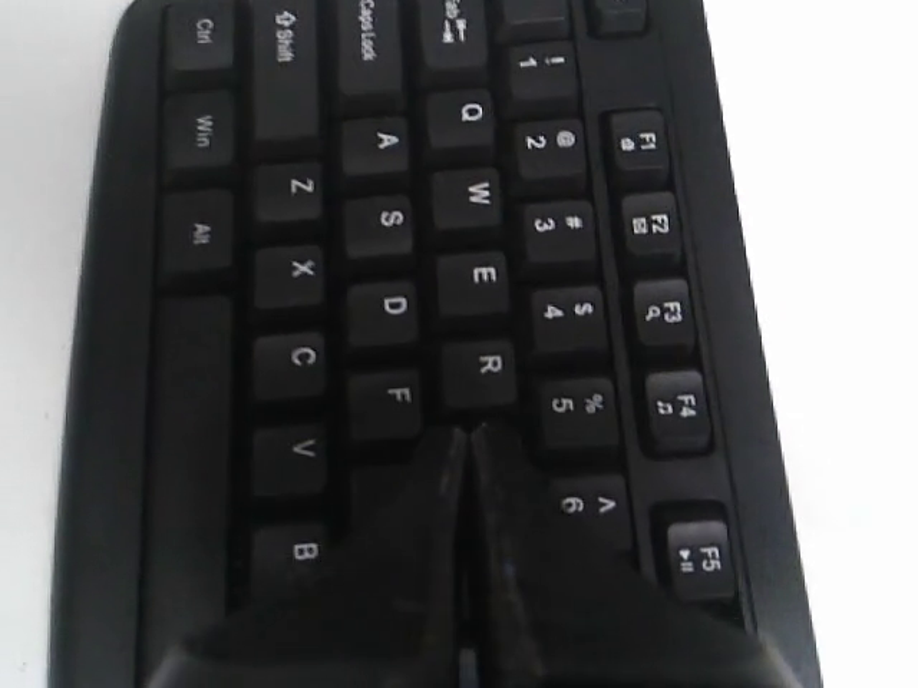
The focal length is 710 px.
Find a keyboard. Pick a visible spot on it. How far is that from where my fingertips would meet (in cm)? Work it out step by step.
Where the fingertips would meet: pixel (466, 514), depth ≈ 12.0 cm
Keyboard: pixel (201, 430), depth ≈ 13.9 cm
Ahead = object depth − fingertip depth = 13.9 − 12.0 = 1.9 cm
Right of the fingertips ≈ -5.2 cm
Down from the fingertips ≈ -1.1 cm
Total distance = √(ahead² + right² + down²) = √(1.9² + (-5.2)² + (-1.1)²) = 5.6 cm
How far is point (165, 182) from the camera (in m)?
0.154
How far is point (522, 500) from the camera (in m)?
0.088
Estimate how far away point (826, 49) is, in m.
0.168
